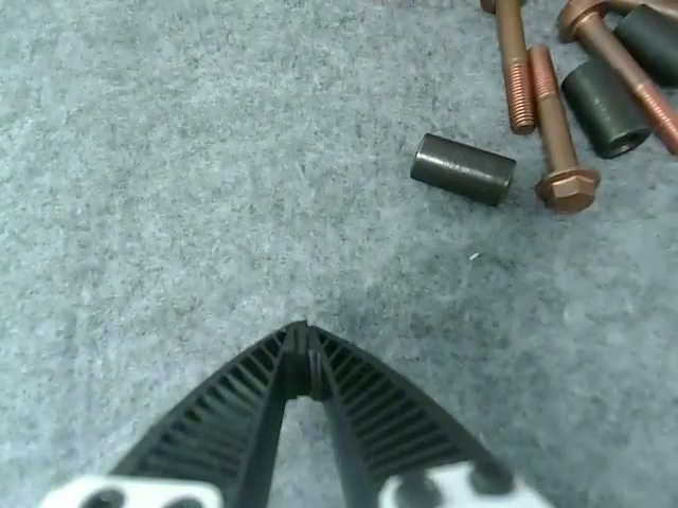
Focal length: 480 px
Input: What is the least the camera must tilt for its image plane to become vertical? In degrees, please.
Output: 68
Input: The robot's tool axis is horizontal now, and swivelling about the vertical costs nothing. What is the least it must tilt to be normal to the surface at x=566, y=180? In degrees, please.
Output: 76
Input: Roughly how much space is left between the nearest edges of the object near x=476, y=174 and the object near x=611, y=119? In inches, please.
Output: 1.3
